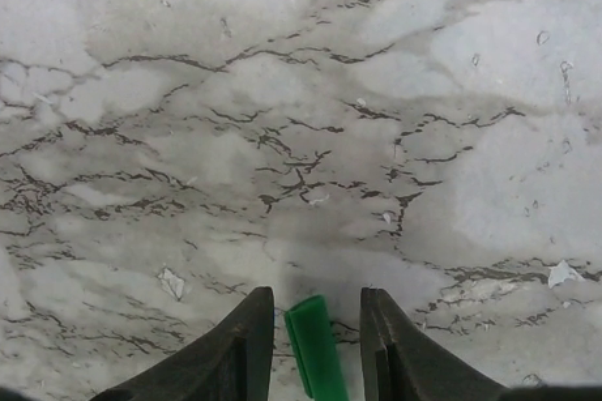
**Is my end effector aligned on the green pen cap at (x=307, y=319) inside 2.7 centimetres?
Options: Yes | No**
Yes

